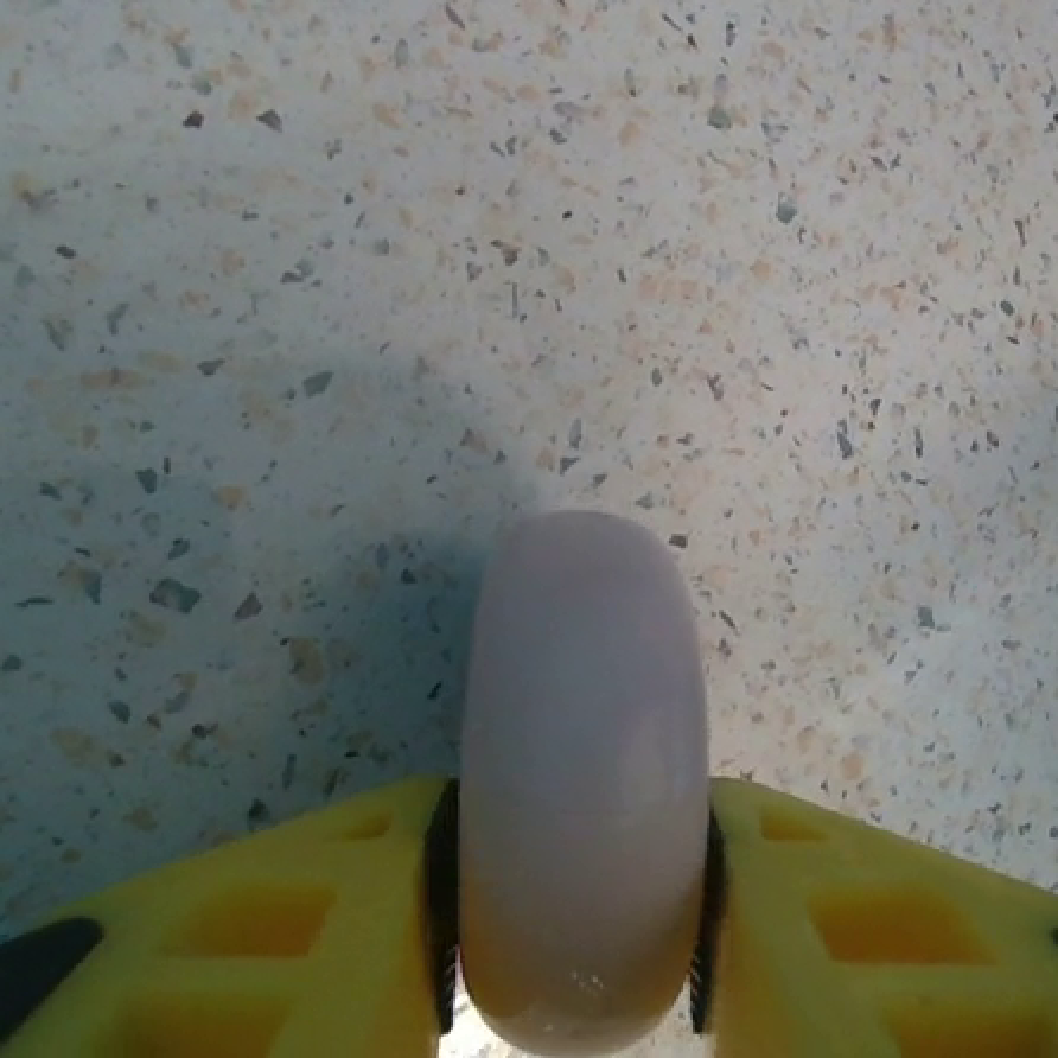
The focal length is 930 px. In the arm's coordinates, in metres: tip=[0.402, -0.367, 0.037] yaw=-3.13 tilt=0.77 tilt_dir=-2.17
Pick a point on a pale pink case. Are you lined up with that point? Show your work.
Pale pink case: at (584, 705)
Where the gripper would land if lowered vertically: (572, 826)
Error right in the picture ≈ -0.007 m
Error up in the picture ≈ 0.014 m
Picture right, in the arm's axes = (cos(yaw), sin(yaw)) = (cos(-3.13), sin(-3.13)) = (-1.000, -0.012)
Picture up, in the arm's axes = (-sin(yaw), cos(yaw)) = (0.012, -1.000)
Move = error right · picture right + error up · picture up = -0.007 · (-1.000, -0.012) + 0.014 · (0.012, -1.000) = (0.007, -0.014) m
Goal = tip + move = (0.402, -0.367) + (0.007, -0.014) = (0.409, -0.381) m
Distance to move = √(0.007² + (-0.014)²) = 0.016 m
Lined up (within 0.02 m)? 0.016 < 0.02, so yes
